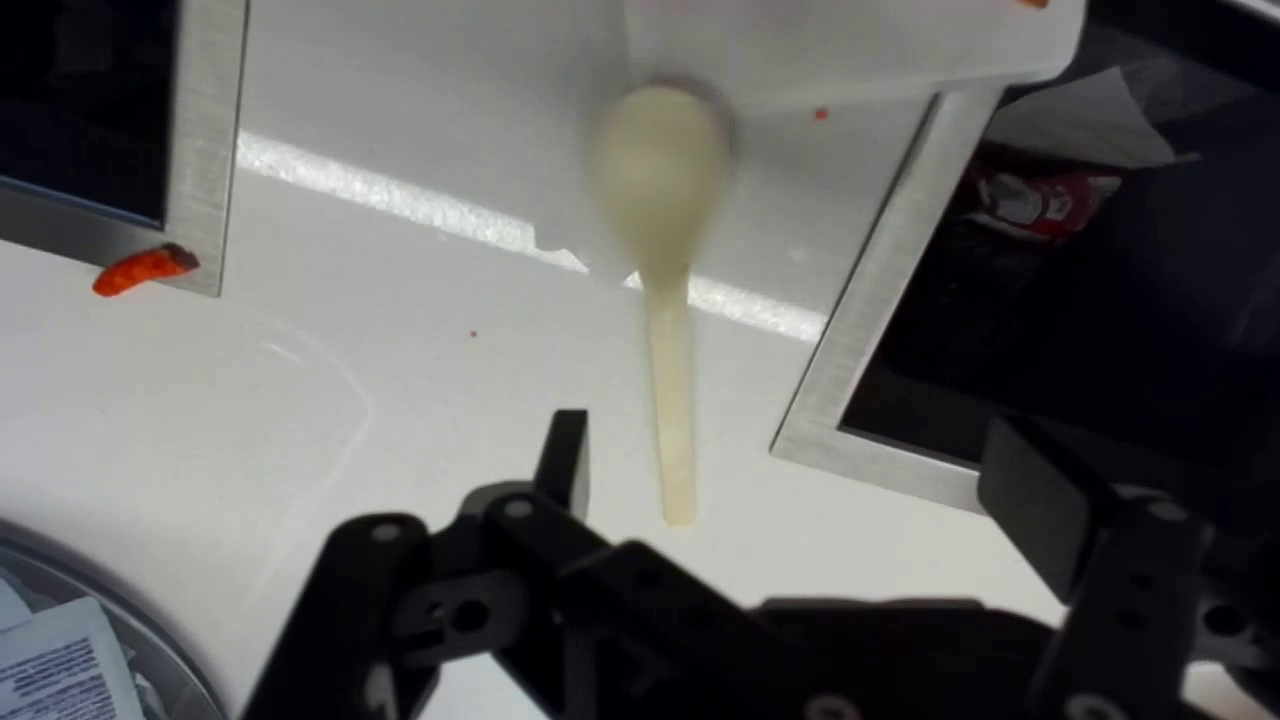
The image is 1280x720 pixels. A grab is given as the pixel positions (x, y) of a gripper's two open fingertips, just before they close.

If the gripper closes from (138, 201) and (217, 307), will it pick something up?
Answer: No

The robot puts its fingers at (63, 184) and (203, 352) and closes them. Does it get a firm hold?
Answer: Yes

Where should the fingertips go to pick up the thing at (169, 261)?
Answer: [[93, 207], [189, 330]]

